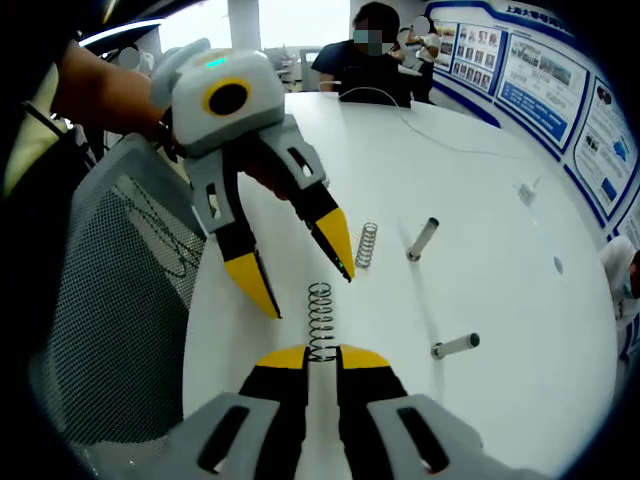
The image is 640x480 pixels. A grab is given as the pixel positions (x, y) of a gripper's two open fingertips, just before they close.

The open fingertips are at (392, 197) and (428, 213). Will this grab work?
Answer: No

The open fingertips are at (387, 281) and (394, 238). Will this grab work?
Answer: No

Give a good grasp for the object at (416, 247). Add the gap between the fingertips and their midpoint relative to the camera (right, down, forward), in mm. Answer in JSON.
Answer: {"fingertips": [[419, 223], [425, 261]], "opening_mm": 47, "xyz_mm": [100, -6, 197]}

